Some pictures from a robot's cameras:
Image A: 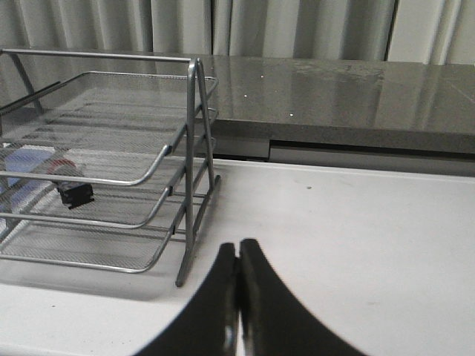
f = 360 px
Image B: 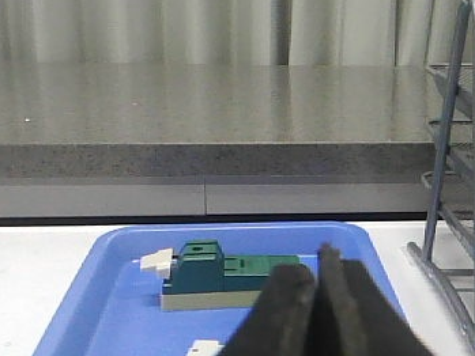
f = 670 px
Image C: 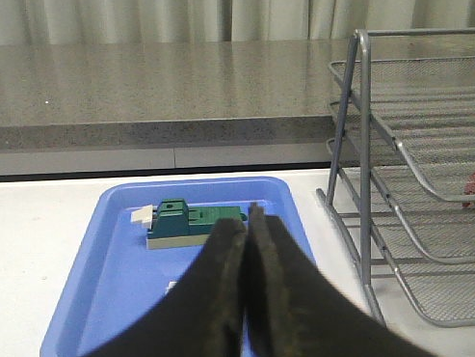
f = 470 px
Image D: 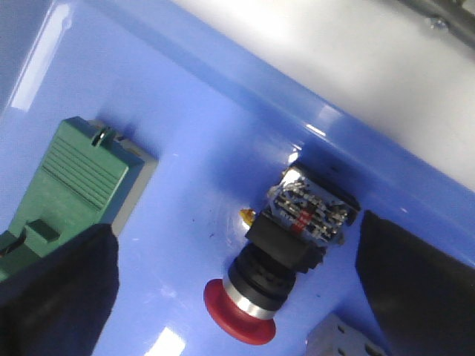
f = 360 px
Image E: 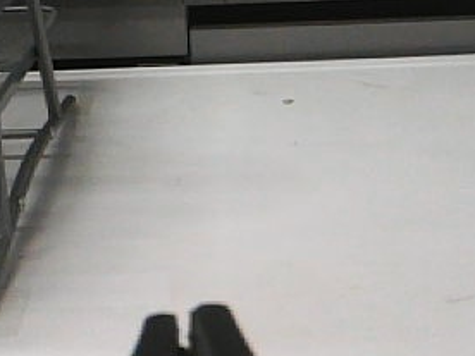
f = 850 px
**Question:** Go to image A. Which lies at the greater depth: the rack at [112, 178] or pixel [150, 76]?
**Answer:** pixel [150, 76]

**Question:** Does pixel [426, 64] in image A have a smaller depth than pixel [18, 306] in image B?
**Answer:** no

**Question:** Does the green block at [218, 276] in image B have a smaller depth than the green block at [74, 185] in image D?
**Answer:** no

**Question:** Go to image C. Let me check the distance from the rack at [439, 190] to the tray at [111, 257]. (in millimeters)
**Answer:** 377 millimeters

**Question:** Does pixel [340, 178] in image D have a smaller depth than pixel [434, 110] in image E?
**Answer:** yes

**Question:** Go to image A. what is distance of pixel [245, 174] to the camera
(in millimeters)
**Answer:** 726 millimeters

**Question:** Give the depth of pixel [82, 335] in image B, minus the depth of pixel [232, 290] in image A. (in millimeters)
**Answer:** 438 millimeters

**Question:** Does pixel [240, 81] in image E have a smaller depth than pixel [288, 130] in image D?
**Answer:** no

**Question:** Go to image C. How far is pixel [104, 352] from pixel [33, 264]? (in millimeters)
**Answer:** 563 millimeters

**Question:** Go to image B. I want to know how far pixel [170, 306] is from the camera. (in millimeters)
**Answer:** 573 millimeters

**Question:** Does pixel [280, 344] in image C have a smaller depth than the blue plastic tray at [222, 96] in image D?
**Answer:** yes

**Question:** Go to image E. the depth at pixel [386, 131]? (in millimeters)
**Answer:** 624 millimeters

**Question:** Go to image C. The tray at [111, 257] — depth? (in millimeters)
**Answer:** 579 millimeters

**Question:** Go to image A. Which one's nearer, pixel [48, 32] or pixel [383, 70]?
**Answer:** pixel [383, 70]

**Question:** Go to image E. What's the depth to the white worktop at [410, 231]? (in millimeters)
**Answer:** 504 millimeters

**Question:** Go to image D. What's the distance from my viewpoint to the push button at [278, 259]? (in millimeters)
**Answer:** 158 millimeters

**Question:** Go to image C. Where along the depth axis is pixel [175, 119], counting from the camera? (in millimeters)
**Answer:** 734 millimeters

